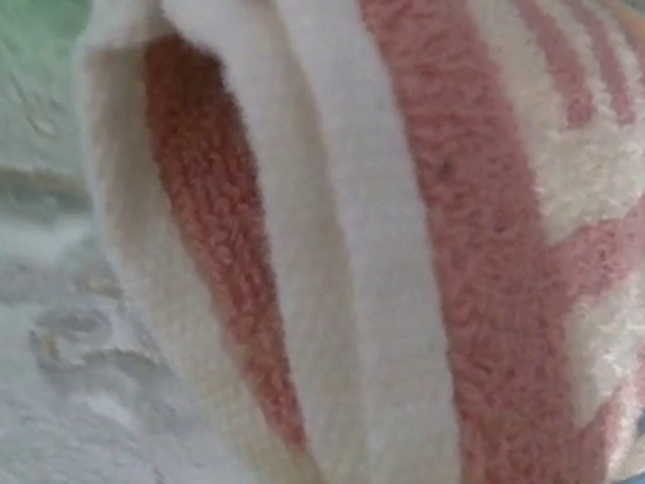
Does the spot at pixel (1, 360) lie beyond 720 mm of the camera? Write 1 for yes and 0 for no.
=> 0
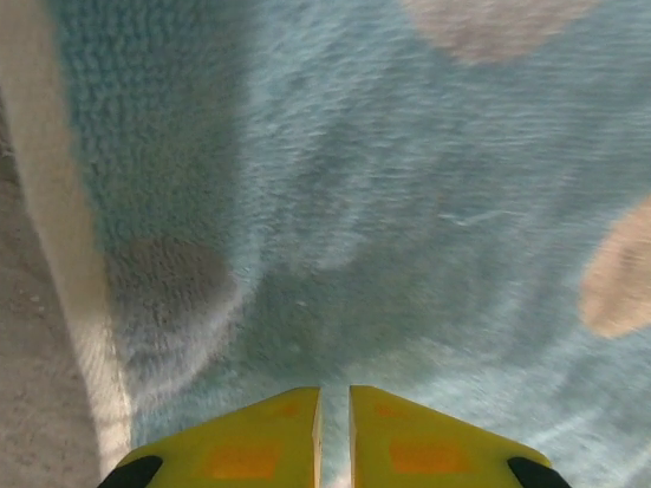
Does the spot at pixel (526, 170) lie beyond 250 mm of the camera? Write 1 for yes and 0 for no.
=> 0
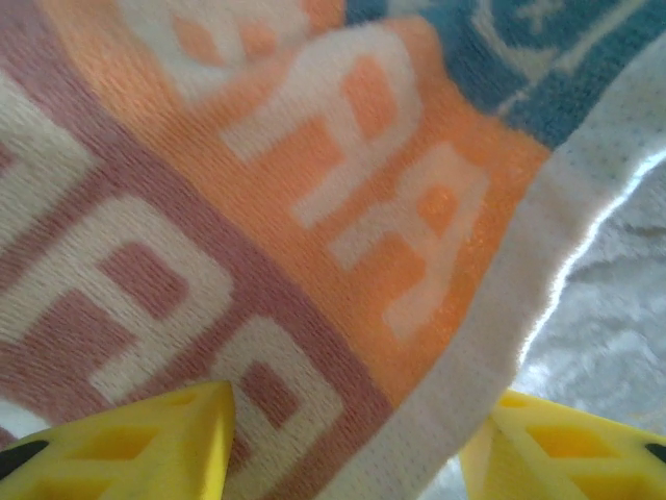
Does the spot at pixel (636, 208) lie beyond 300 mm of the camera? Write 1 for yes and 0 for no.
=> 0
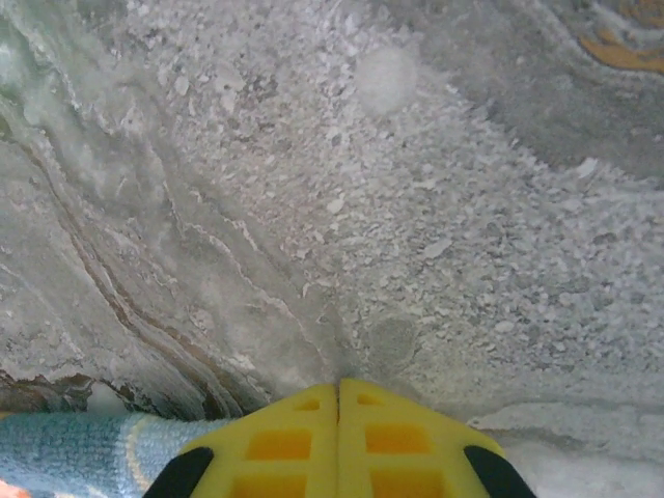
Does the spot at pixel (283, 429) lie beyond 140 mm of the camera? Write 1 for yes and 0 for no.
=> 0
